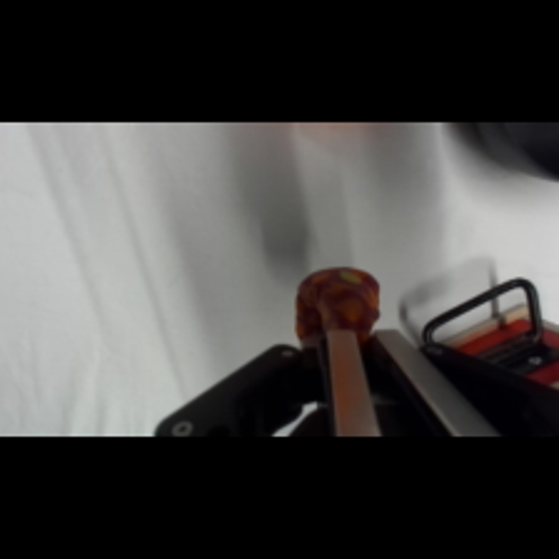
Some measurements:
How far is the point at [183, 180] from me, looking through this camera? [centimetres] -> about 26.2 centimetres
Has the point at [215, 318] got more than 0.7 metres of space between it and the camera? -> no
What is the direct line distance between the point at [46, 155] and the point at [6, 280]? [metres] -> about 0.119 metres
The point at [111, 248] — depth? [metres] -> about 0.272 metres
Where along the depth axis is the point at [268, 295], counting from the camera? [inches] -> about 11.5 inches
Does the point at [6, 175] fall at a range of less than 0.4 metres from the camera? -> yes
